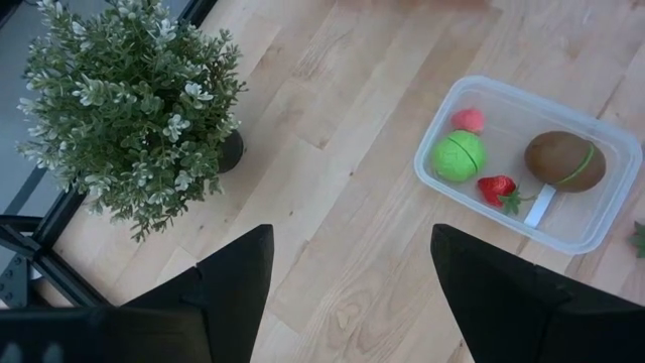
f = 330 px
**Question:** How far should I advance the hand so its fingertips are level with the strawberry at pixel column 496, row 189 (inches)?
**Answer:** 8.2 inches

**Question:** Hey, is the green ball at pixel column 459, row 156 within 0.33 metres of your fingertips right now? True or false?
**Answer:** true

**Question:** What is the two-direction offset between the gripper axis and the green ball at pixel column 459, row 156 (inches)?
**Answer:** 4.8 inches to the right and 1.1 inches down

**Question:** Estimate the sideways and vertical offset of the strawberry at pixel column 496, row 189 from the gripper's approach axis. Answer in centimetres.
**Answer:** 16.0 centimetres to the right and 5.9 centimetres down

